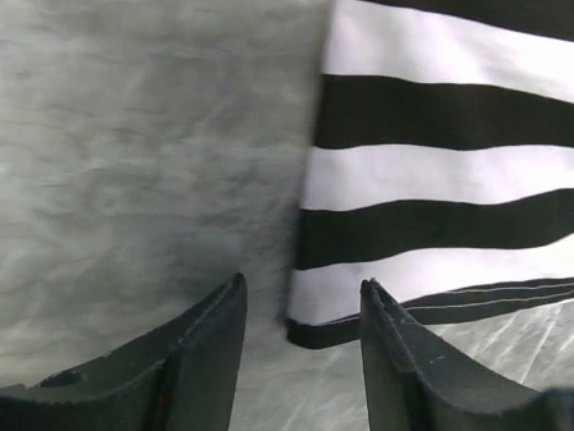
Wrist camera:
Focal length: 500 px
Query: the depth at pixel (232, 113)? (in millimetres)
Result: 129 millimetres
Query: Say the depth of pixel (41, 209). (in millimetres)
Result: 124 millimetres
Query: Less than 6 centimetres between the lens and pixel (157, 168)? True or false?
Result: false
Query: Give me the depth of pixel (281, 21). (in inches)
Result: 4.9 inches
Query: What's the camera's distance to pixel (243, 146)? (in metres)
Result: 0.134 metres
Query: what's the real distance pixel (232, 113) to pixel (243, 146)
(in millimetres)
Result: 9 millimetres
